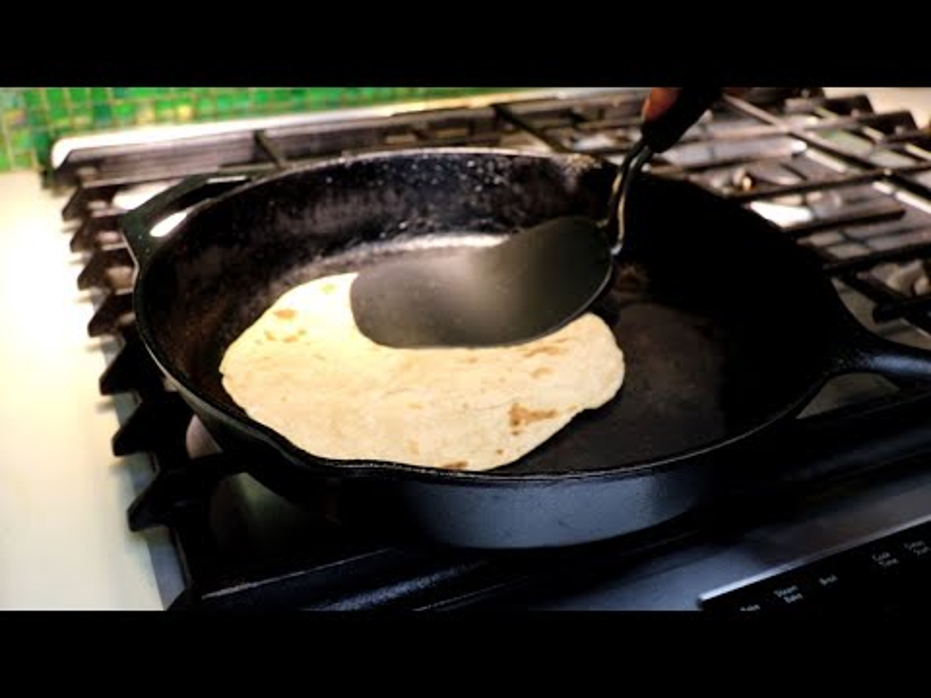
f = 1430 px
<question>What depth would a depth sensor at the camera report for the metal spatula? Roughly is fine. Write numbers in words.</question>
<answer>Twenty-nine inches</answer>
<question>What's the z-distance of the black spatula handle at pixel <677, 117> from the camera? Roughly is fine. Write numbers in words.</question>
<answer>Twenty-six inches</answer>
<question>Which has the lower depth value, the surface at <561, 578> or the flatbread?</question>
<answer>The surface at <561, 578></answer>
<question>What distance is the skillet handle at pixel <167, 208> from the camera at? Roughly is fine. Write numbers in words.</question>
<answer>Twenty-six inches</answer>
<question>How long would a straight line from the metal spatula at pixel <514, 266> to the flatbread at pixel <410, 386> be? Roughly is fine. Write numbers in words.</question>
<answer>Four inches</answer>
